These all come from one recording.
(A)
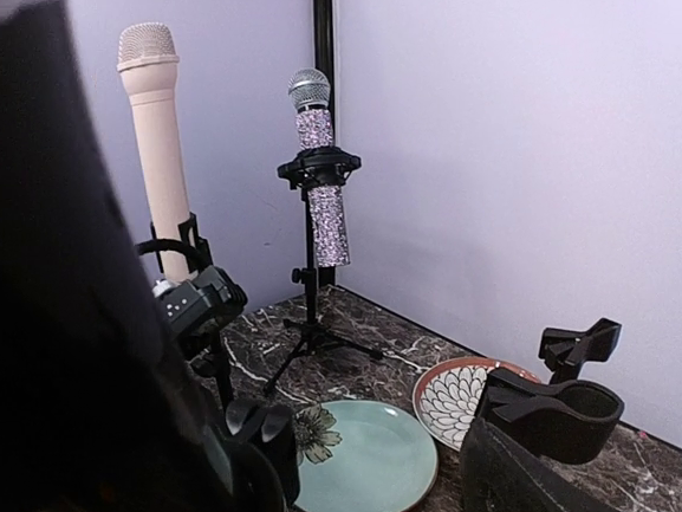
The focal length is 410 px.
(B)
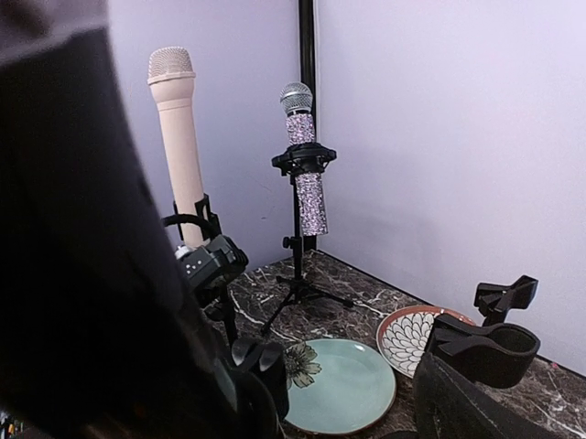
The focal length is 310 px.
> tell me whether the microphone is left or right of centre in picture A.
Left
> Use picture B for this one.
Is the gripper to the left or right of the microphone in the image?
Right
